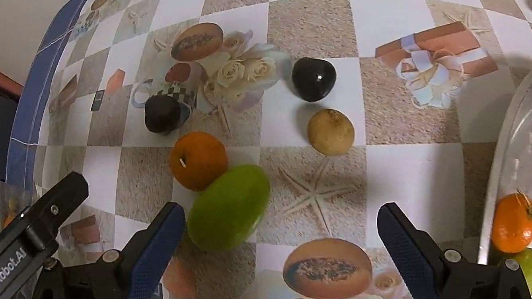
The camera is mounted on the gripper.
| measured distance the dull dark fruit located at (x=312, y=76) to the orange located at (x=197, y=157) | 81 mm |
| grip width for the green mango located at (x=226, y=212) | 34 mm |
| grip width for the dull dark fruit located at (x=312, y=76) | 26 mm |
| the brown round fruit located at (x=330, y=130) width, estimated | 25 mm |
